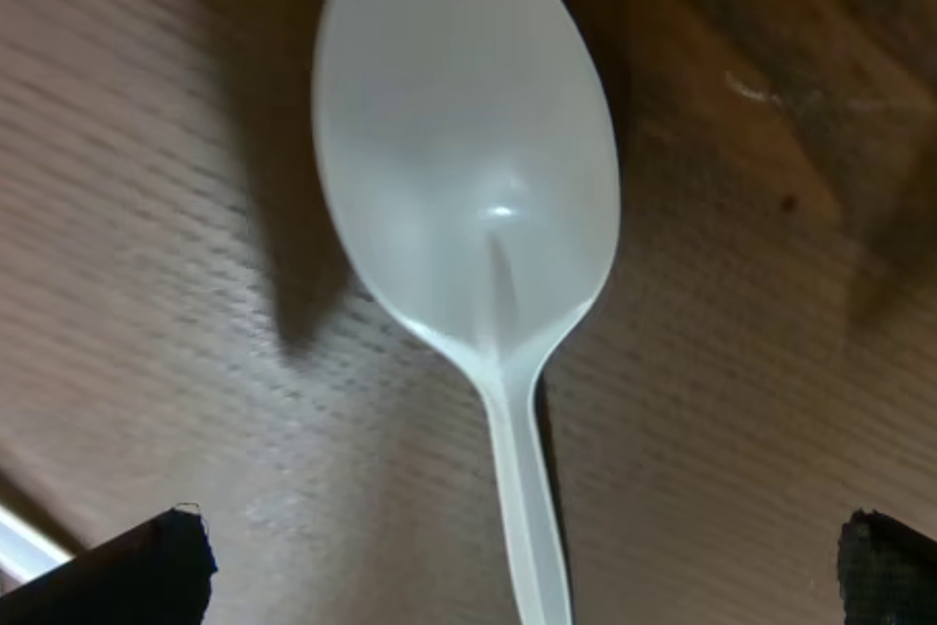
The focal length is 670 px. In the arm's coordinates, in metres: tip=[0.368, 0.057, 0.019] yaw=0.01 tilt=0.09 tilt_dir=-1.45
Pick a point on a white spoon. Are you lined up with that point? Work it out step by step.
White spoon: at (466, 145)
Spot straight below the gripper: (511, 433)
Gap right in the picture ≈ -0.006 m
Gap up in the picture ≈ 0.050 m
Picture right, in the arm's axes = (cos(yaw), sin(yaw)) = (cos(0.01), sin(0.01)) = (1.000, 0.010)
Picture up, in the arm's axes = (-sin(yaw), cos(yaw)) = (-0.010, 1.000)
Move = gap right × picture right + gap up × picture up = -0.006 × (1.000, 0.010) + 0.050 × (-0.010, 1.000) = (-0.007, 0.050) m
New position = tip + move = (0.368, 0.057) + (-0.007, 0.050) = (0.361, 0.107) m
Length of the move = √((-0.007)² + 0.050²) = 0.050 m
Lined up (within 0.02 m)? 0.050 ≥ 0.02, so no
